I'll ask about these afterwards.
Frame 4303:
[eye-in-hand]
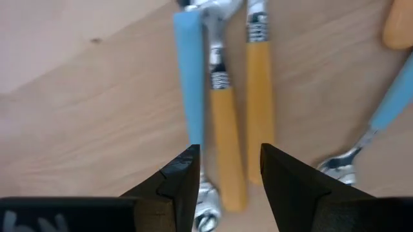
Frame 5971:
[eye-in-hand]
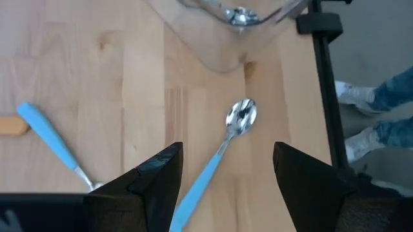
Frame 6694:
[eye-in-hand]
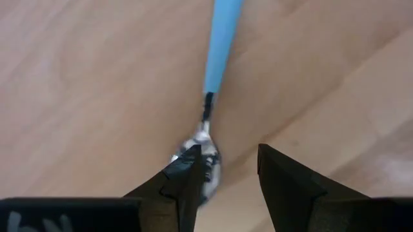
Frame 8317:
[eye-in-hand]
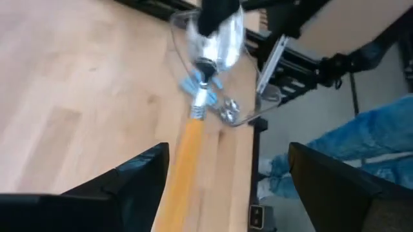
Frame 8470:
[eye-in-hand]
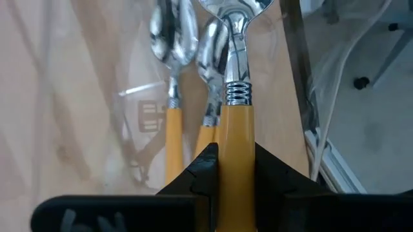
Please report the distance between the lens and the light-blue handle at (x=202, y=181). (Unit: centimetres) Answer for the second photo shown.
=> Approx. 21.6 centimetres.
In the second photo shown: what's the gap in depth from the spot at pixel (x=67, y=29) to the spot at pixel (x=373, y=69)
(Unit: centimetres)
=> Approx. 93.2 centimetres.
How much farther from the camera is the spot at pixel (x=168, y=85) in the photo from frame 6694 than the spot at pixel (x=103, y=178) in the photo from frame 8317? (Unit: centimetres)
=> 4.8 centimetres.
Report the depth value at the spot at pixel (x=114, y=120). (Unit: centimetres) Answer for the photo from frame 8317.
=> Approx. 40.6 centimetres.
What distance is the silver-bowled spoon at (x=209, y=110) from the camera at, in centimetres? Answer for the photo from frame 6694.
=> Approx. 12.0 centimetres.
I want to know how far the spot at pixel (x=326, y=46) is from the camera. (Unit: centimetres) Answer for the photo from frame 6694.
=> Approx. 11.4 centimetres.
